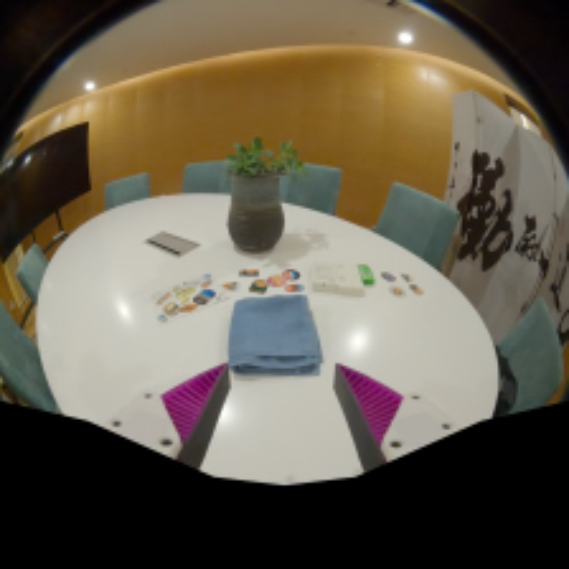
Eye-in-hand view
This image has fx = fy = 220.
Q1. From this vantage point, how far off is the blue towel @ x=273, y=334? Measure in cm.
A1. 46.1 cm

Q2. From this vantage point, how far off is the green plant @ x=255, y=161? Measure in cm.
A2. 57.8 cm

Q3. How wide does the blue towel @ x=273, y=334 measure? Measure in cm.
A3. 18.1 cm

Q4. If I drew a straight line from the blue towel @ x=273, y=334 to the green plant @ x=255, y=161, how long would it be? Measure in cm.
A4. 48.3 cm

